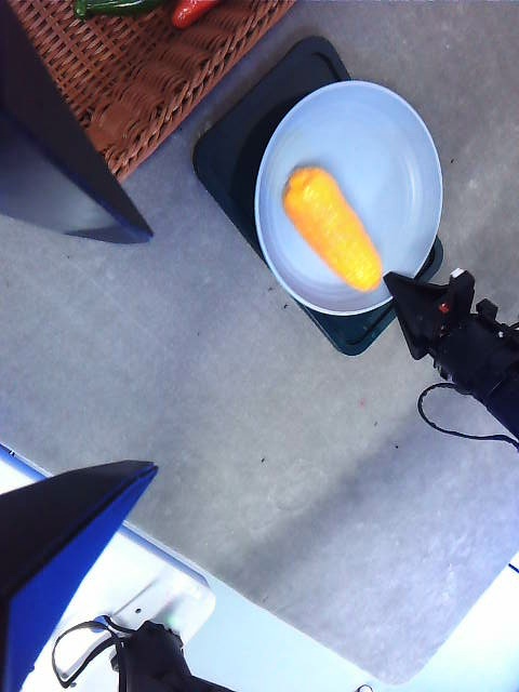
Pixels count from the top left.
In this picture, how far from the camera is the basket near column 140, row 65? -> approx. 363 millimeters
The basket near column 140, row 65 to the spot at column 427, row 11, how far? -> approx. 305 millimeters
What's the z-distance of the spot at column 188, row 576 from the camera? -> approx. 532 millimeters
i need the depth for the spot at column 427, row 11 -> approx. 481 millimeters
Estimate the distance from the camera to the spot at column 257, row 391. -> approx. 510 millimeters
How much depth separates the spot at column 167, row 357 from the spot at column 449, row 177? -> approx. 98 millimeters
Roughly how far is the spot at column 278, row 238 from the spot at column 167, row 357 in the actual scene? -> approx. 152 millimeters
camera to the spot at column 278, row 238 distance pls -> approx. 460 millimeters
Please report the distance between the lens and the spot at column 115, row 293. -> approx. 415 millimeters
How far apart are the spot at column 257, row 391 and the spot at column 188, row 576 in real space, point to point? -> approx. 215 millimeters
